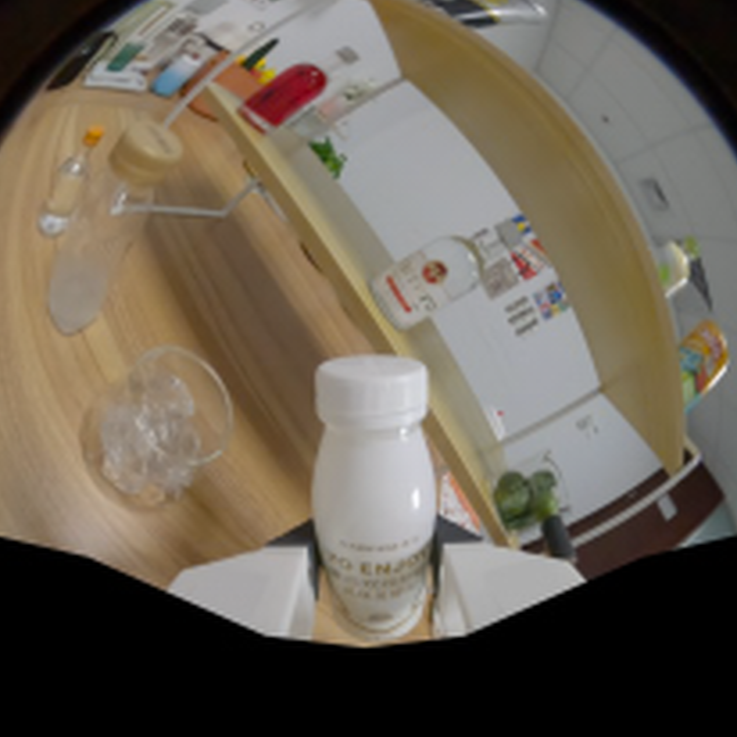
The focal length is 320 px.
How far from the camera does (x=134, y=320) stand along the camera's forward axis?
19.7 centimetres

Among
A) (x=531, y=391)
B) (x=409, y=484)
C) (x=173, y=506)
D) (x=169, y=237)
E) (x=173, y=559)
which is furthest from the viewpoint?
(x=531, y=391)

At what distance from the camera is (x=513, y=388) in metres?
1.990

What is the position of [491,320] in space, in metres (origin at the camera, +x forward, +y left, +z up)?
(1.888, -0.793, 0.309)

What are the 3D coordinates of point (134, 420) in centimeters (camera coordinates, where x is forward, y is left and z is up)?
(10.7, 10.3, -2.3)

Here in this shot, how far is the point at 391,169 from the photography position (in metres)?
1.716

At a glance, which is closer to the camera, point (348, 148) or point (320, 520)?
point (320, 520)

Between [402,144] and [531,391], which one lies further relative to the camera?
[531,391]

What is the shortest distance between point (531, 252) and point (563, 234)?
1809 mm

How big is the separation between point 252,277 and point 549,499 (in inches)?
15.82

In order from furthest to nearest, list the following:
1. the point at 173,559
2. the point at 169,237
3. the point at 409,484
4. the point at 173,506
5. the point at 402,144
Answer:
the point at 402,144 > the point at 169,237 > the point at 173,506 > the point at 173,559 > the point at 409,484

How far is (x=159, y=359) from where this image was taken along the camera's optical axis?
0.449 feet

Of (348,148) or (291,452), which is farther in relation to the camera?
(348,148)

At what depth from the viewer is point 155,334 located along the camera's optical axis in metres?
0.213

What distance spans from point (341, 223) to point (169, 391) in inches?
6.60

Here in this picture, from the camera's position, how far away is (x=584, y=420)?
192.5cm

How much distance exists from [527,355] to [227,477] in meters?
2.057

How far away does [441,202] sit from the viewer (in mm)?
1723

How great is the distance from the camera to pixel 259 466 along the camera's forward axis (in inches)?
9.83

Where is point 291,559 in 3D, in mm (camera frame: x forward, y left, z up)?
(82, 24, -60)

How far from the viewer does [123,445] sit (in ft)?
0.364

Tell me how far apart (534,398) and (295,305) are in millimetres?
2018

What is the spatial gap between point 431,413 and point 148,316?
23.4 cm
